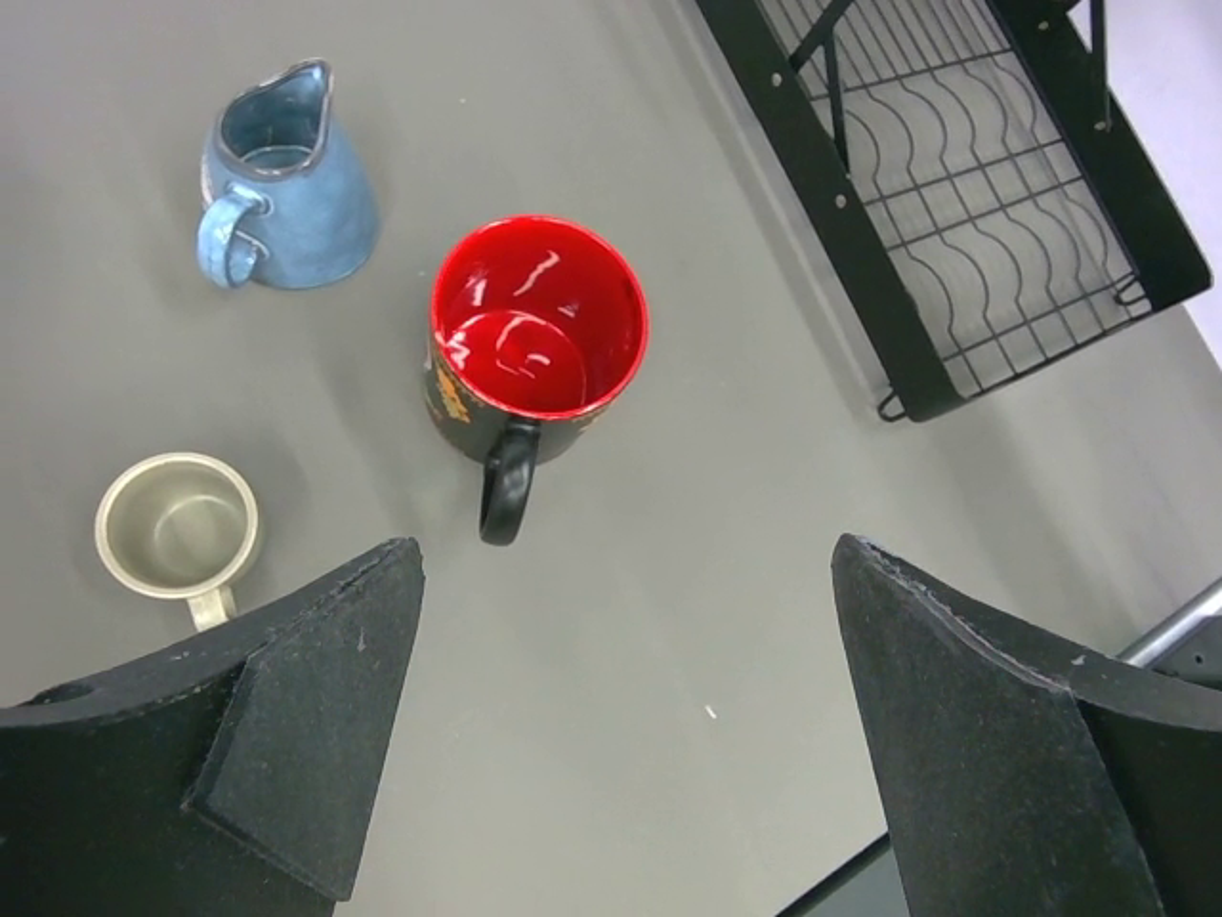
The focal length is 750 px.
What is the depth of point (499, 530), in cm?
34.9
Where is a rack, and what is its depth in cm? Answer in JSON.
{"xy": [999, 224], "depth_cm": 59.8}
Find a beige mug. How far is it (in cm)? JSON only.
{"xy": [180, 526], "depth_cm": 38.5}
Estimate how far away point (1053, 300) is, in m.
0.594
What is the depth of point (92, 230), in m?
0.408
